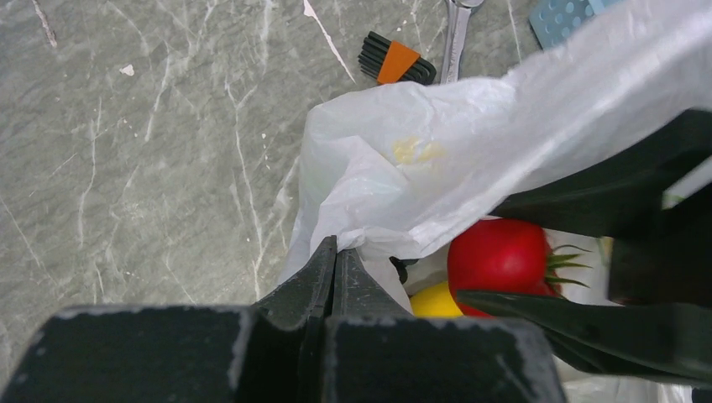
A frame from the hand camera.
> please estimate depth for the silver wrench at <456, 34>
The silver wrench at <456, 34> sits about 36.3 centimeters away.
> Checking: how far is pixel <242, 107> from my camera right now?
It's about 33.2 centimeters away.
> Please tell me the depth of pixel <585, 354> as seen from the camera.
It's roughly 17.4 centimeters from the lens.
> please estimate depth for pixel <83, 251>
It's 29.9 centimeters away.
> Estimate depth: pixel <607, 222>.
19.7 centimeters or so.
